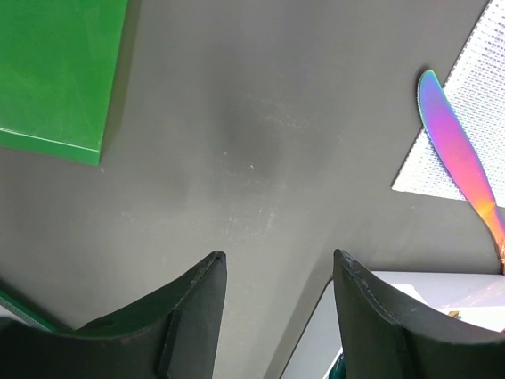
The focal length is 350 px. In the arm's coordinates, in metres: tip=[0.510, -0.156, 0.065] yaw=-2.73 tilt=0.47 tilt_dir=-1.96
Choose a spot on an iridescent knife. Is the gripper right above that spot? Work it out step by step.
Iridescent knife: pixel (452, 145)
Going straight down, the gripper lands at: (252, 211)
Offset right in the image ≈ 0.116 m
Offset up in the image ≈ 0.024 m
Image right, in the arm's axes = (cos(yaw), sin(yaw)) = (cos(-2.73), sin(-2.73)) = (-0.916, -0.400)
Image up, in the arm's axes = (-sin(yaw), cos(yaw)) = (0.400, -0.916)
Move = offset right * image right + offset up * image up = 0.116 * (-0.916, -0.400) + 0.024 * (0.400, -0.916) = (-0.097, -0.068) m
Goal = tip + move = (0.510, -0.156) + (-0.097, -0.068) = (0.413, -0.224) m
Distance to move = sqrt((-0.097)^2 + (-0.068)^2) = 0.118 m
Lined up (within 0.02 m)? 0.118 >= 0.02, so no
